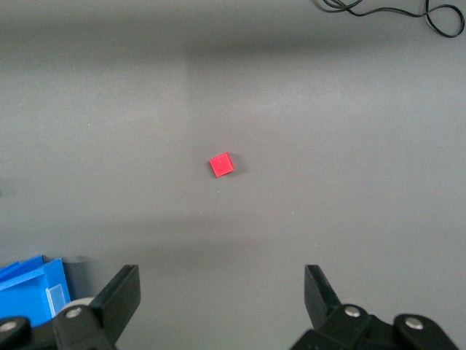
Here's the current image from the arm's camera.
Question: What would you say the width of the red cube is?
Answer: Roughly 0.04 metres.

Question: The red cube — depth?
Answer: Roughly 0.56 metres.

